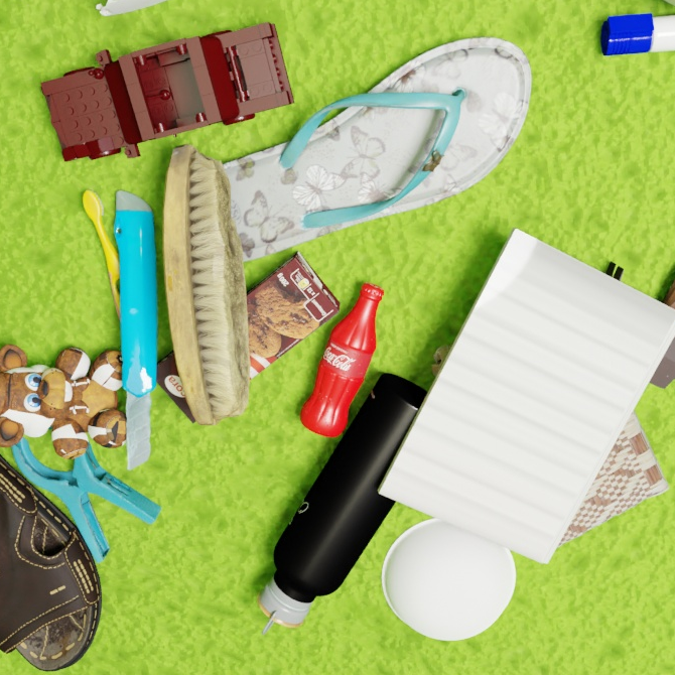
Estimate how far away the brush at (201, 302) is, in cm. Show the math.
Edges: (192, 146), (210, 424)
True size across the line of sight ≈ 19.4 cm
Apparent size = √((210 − 192)² + (424 − 146)²) = 279 px
Focal length ≈ 920 px
Depth = focal length × true size / apparent size = 920 × 19.4 / 279 = 64.0 cm
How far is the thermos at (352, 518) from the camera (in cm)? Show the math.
Edges: (416, 385), (265, 632)
True size across the line of sight ≈ 22.5 cm
Apparent size = √((416 − 265)² + (632 − 385)²) = 289 px
Depth = focal length × true size / apparent size = 920 × 22.5 / 289 = 71.6 cm
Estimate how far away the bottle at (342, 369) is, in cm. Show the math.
Edges: (375, 284), (318, 435)
True size across the line of sight ≈ 12.1 cm
Apparent size = √((375 − 318)² + (435 − 284)²) = 161 px
Depth = focal length × true size / apparent size = 920 × 12.1 / 161 = 69.1 cm
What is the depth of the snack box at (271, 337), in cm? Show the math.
Edges: (170, 398), (320, 279)
True size across the line of sight ≈ 14.4 cm
Apparent size = √((320 − 170)² + (398 − 279)²) = 191 px
Depth = focal length × true size / apparent size = 920 × 14.4 / 191 = 69.4 cm
